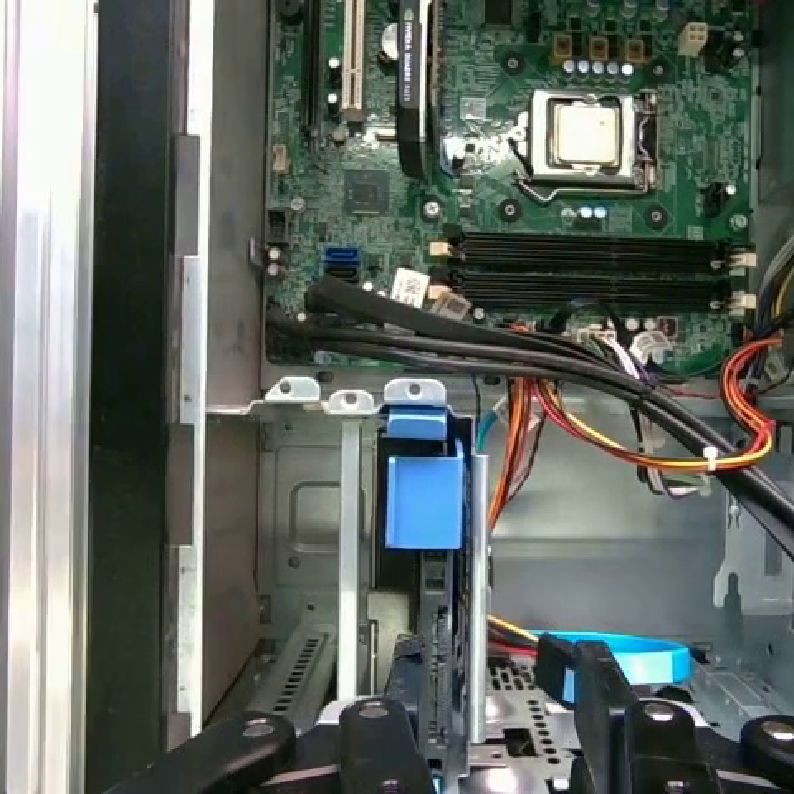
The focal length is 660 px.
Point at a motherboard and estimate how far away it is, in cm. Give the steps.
Position in the image: (485, 161)
Endpoints: (268, 186), (750, 186)
Span in pixels = 750 - 268 = 482 px
Actual span: about 24.4 cm
Depth = focal length * actual span / span in pixels = 660 * 24.4 / 482 = 33.4 cm
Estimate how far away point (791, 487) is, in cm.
29.2
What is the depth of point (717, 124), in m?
0.334
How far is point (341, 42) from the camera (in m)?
0.317
